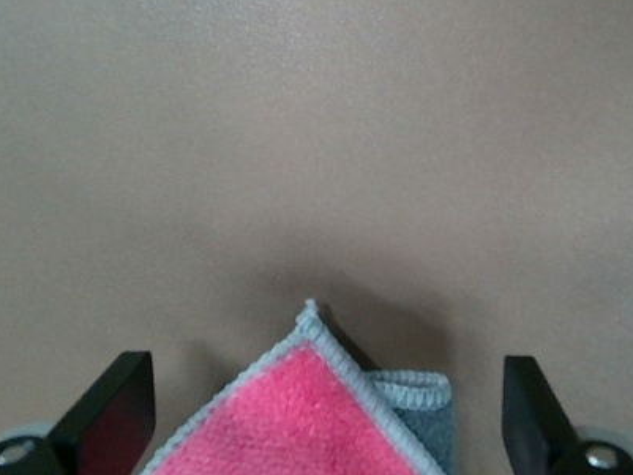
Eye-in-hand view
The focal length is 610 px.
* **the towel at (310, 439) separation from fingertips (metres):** 0.02
